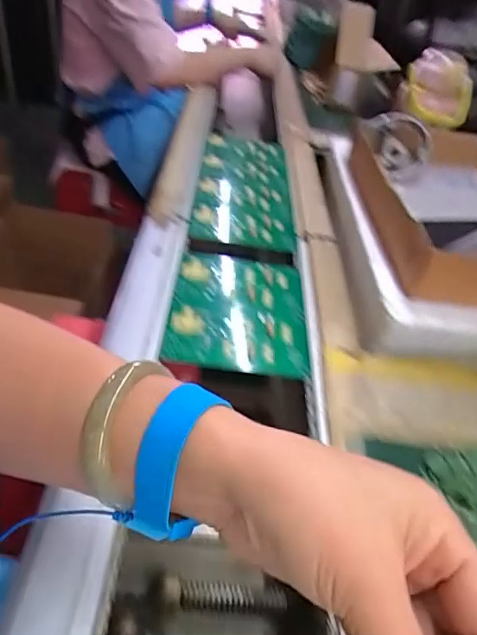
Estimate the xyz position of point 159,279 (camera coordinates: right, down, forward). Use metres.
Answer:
(-0.082, -0.040, 0.506)

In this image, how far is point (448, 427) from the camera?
1.390 feet

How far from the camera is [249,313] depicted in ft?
1.591

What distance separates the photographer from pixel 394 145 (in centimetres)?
69.7

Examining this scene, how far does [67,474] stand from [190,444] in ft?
0.312

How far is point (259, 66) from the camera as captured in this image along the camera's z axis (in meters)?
1.279

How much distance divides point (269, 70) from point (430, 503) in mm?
1294

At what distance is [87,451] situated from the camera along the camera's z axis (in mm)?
210

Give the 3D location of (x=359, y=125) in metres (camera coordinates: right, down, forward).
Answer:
(0.174, -0.276, 0.698)

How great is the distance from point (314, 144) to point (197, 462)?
2.578ft

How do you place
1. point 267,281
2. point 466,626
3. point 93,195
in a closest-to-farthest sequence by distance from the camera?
1. point 466,626
2. point 267,281
3. point 93,195

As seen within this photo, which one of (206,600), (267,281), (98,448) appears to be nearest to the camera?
(98,448)

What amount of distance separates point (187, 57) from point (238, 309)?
791 millimetres

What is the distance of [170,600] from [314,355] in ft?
0.747

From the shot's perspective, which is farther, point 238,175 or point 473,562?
point 238,175

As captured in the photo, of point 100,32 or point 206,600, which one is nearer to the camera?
point 206,600

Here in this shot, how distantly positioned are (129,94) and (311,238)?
0.910 m

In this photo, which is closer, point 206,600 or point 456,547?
point 456,547

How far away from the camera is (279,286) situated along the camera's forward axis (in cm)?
53.1

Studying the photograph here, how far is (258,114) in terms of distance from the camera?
155.4 cm

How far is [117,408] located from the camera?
21.2 cm

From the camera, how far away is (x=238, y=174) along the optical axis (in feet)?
2.555

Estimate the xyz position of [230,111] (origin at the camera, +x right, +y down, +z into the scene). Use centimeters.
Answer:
(-2.7, -67.1, 158.2)
